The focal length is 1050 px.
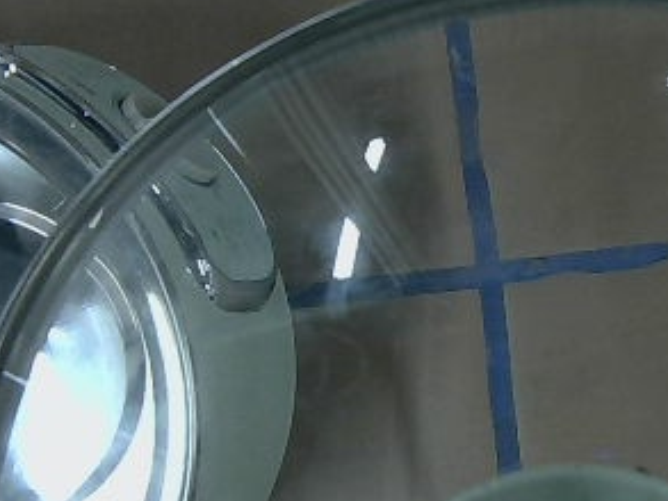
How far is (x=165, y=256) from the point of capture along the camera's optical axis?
339 millimetres

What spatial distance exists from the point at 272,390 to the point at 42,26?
0.633 feet

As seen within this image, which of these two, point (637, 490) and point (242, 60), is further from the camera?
point (242, 60)

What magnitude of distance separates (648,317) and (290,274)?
0.15m

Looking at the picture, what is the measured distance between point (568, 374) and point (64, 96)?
0.22 meters

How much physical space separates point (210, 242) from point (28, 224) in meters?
0.10

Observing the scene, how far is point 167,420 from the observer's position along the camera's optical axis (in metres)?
0.34

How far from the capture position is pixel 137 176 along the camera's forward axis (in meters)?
0.21

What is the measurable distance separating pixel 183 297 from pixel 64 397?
12.2cm

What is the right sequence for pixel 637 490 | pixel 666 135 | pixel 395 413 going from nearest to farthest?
pixel 637 490, pixel 666 135, pixel 395 413

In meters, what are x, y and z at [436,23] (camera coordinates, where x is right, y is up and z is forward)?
(0.019, 0.042, 0.197)

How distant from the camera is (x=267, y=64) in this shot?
0.665 feet

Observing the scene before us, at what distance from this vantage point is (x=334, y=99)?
44.7 cm

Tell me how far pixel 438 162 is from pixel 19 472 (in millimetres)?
210

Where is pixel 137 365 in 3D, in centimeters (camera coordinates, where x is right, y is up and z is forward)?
(-7.5, -4.5, 42.7)

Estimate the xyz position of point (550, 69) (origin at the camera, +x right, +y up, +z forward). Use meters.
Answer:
(0.089, 0.075, 0.428)

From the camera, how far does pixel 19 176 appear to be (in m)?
0.41

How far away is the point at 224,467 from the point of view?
0.36 meters

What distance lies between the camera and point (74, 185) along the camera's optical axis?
0.34m

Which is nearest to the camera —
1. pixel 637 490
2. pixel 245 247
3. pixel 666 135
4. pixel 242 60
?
pixel 637 490

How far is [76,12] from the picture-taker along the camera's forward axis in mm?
470

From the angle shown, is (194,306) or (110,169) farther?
(194,306)

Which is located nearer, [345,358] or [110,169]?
[110,169]
